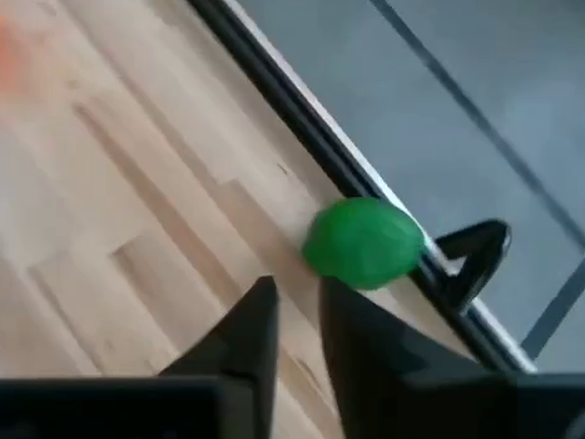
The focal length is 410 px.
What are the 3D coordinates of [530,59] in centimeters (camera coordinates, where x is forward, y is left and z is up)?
(200.5, -113.0, 76.1)

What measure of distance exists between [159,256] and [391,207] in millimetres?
177

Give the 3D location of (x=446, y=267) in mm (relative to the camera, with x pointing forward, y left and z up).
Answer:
(361, -133, -42)

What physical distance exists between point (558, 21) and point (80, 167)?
2622 millimetres

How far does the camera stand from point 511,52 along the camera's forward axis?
1973mm

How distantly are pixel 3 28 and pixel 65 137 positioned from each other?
0.102 metres

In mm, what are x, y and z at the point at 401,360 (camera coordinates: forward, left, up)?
(63, -17, -22)

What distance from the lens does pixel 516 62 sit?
196.2cm

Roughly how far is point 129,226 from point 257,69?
0.178 metres

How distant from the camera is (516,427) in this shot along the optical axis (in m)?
0.037

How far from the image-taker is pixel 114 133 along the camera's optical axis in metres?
0.300

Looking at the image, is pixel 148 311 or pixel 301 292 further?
pixel 301 292

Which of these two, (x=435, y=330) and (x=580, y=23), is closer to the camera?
(x=435, y=330)

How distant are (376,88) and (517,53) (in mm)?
878

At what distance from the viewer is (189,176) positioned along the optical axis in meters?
0.311

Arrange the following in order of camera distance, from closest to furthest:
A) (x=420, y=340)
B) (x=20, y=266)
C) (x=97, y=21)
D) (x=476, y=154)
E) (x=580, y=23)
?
1. (x=420, y=340)
2. (x=20, y=266)
3. (x=97, y=21)
4. (x=476, y=154)
5. (x=580, y=23)

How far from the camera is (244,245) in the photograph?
1.017ft

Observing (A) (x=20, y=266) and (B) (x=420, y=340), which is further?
(A) (x=20, y=266)

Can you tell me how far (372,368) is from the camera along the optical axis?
0.222 ft

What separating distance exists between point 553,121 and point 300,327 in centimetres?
207.0

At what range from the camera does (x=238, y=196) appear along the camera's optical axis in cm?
32.0

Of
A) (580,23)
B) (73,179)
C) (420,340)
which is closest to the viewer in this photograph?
(420,340)

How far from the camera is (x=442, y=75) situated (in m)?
1.763
